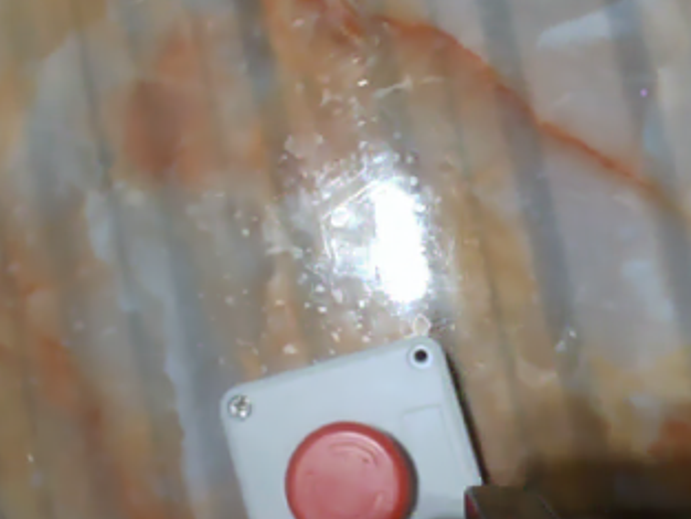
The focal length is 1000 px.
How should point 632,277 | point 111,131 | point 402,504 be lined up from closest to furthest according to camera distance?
point 402,504
point 632,277
point 111,131

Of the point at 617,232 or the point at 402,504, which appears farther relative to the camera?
the point at 617,232

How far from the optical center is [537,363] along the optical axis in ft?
1.204

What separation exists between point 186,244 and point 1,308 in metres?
0.077

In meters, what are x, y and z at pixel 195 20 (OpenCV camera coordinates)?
(-0.059, -0.093, 0.391)

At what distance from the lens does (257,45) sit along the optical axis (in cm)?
38.7

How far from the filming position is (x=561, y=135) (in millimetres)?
373

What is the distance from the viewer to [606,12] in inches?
14.80

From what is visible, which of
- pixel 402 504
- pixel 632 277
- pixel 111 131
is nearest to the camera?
pixel 402 504

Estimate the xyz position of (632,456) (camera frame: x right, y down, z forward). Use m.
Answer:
(0.104, 0.071, 0.361)

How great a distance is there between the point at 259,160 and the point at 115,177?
0.057 metres

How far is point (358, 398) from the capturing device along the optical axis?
0.303 meters

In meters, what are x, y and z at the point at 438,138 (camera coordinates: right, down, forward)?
(0.035, -0.046, 0.377)

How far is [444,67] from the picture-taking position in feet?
1.245

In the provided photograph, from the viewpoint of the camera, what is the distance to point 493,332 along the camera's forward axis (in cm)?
36.9

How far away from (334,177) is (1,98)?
0.137m

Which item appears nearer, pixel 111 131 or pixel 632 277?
pixel 632 277

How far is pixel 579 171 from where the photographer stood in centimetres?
37.2

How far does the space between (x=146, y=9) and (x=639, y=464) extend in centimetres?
25.4

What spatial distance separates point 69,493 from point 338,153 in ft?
0.543

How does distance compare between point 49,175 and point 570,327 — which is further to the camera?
point 49,175

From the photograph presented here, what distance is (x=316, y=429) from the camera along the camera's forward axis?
278 millimetres

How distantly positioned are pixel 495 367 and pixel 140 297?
0.138 m
